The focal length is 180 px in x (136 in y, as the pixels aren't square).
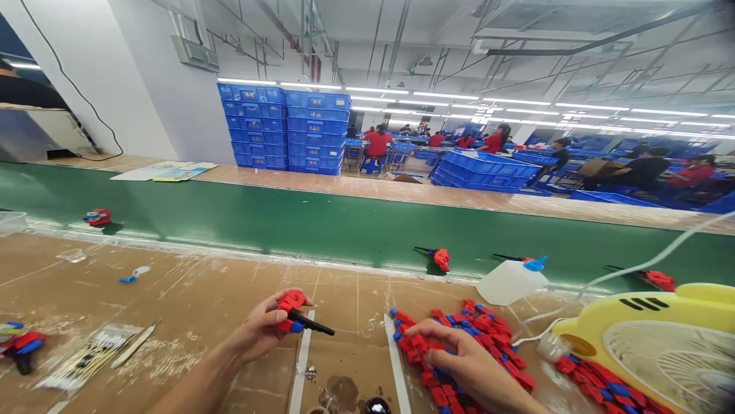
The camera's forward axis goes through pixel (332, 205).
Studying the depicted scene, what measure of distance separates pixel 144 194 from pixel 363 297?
2011 mm

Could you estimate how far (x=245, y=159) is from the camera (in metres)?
1.441

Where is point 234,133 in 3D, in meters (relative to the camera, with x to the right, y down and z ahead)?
(-0.711, -0.696, 1.307)

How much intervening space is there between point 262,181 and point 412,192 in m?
0.997

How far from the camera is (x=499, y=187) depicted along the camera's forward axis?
1.491 meters

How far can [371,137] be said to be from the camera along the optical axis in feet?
11.190

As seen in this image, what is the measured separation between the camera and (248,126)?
1263 millimetres

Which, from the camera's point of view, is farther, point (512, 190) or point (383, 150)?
point (383, 150)

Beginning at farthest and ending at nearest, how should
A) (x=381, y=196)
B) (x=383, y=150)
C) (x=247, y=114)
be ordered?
(x=383, y=150) > (x=247, y=114) > (x=381, y=196)

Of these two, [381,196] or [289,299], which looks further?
[381,196]

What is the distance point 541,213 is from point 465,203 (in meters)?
0.495

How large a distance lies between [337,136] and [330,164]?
0.878 ft

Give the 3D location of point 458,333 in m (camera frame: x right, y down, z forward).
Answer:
(0.186, 0.250, 0.265)

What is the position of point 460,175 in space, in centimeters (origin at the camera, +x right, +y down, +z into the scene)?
(107.8, -34.0, 151.3)

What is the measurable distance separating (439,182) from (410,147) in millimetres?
1951

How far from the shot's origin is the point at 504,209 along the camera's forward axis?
1.110m

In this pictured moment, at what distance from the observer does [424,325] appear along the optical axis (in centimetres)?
28.9

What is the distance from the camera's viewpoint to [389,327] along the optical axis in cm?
38.7

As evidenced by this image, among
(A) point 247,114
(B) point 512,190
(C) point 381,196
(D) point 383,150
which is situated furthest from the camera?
(D) point 383,150

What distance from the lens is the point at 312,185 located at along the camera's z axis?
1164 mm

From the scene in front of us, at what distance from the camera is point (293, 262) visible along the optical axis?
0.539 m

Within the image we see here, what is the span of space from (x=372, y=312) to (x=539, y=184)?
704.6 centimetres
